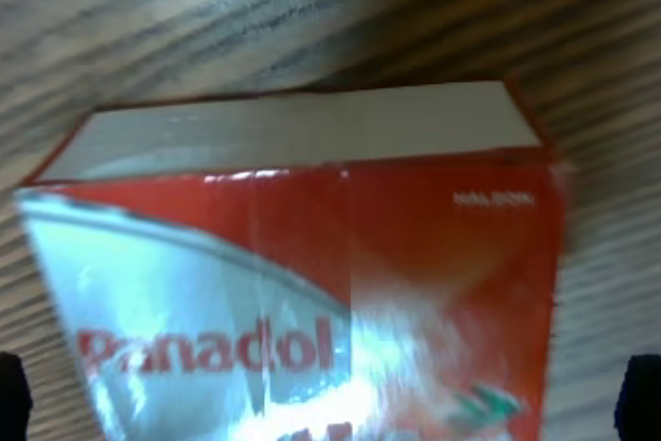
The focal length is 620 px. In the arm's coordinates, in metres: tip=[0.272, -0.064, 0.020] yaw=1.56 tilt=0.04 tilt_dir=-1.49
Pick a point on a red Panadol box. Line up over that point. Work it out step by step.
Red Panadol box: at (296, 244)
Spot straight below the gripper: (312, 390)
Gap right in the image ≈ -0.002 m
Gap up in the image ≈ 0.026 m
Image right, in the arm's axes = (cos(yaw), sin(yaw)) = (cos(1.56), sin(1.56)) = (0.011, 1.000)
Image up, in the arm's axes = (-sin(yaw), cos(yaw)) = (-1.000, 0.011)
Move = gap right × image right + gap up × image up = -0.002 × (0.011, 1.000) + 0.026 × (-1.000, 0.011) = (-0.026, -0.002) m
New position = tip + move = (0.272, -0.064) + (-0.026, -0.002) = (0.246, -0.066) m
Distance to move = √((-0.026)² + (-0.002)²) = 0.026 m
Lined up before moving (within 0.02 m)? 0.026 ≥ 0.02, so no
